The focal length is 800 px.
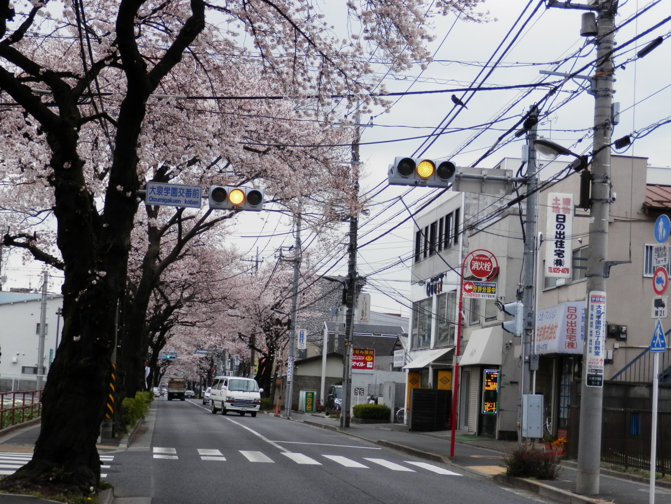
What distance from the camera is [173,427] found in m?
27.8

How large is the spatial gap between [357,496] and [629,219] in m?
13.6

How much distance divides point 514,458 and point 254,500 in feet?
19.9

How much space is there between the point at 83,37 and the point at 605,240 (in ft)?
33.6

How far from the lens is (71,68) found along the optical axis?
17.9 metres

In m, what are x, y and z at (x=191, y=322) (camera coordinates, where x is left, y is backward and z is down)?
(9.02, -49.79, 4.41)

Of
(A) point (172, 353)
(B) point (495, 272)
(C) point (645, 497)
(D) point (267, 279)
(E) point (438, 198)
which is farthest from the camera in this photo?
(A) point (172, 353)

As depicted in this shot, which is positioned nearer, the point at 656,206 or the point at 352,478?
the point at 352,478

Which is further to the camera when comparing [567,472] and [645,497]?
[567,472]

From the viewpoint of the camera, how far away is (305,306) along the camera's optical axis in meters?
46.9

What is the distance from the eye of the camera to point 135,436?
23.0 m

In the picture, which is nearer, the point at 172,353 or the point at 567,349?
the point at 567,349

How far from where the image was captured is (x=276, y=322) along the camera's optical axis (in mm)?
56195

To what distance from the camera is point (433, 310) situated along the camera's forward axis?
35.1m

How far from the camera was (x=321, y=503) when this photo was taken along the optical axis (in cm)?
1065

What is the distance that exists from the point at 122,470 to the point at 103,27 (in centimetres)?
815

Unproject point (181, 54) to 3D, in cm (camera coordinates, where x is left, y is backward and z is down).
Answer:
(202, -1042, -257)

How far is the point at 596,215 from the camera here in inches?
513

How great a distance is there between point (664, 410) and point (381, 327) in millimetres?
55477

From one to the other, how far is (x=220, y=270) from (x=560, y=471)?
2835cm

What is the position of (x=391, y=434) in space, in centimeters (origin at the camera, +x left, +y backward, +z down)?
(-201, -2853, 652)

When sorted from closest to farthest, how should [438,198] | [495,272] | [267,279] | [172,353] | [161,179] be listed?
[161,179], [495,272], [438,198], [267,279], [172,353]

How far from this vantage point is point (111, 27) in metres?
15.0
